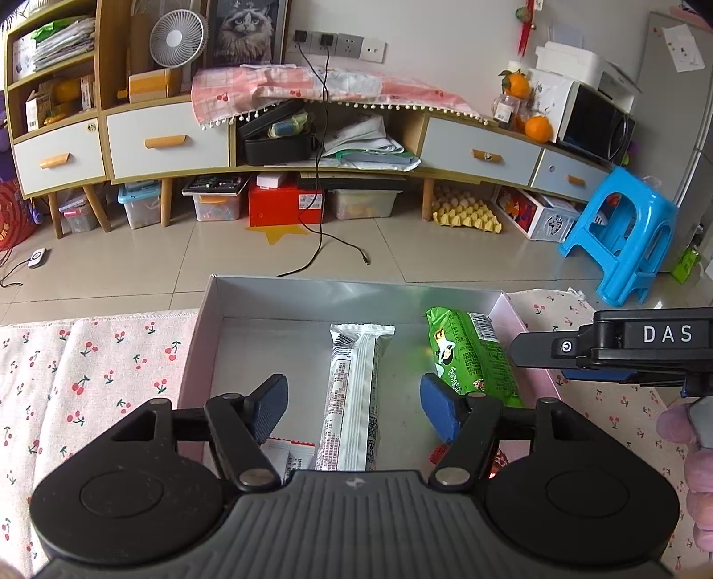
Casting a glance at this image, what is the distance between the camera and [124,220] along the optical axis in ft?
2.953

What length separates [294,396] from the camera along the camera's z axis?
0.223 metres

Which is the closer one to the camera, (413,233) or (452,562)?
(452,562)

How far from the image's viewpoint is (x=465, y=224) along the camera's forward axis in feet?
3.750

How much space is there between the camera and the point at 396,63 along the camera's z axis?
3.055 feet

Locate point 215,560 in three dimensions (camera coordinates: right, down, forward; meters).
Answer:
(-0.021, 0.039, 0.036)

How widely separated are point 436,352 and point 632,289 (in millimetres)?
1209

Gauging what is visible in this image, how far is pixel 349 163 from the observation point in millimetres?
870

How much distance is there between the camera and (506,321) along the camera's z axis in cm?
27.4

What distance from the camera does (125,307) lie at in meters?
0.672

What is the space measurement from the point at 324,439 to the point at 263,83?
0.858 meters

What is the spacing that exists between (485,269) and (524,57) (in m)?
0.907

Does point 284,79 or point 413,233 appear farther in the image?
point 413,233

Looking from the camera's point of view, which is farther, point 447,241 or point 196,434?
point 447,241

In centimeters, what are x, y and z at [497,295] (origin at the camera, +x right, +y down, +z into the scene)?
(13.0, -0.7, 28.3)

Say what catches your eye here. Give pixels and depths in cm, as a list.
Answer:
- white snack bar (353,392): 19.7 cm
- box (286,293): 25.3 cm

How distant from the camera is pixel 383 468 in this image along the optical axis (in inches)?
7.66

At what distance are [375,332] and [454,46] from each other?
3.939ft
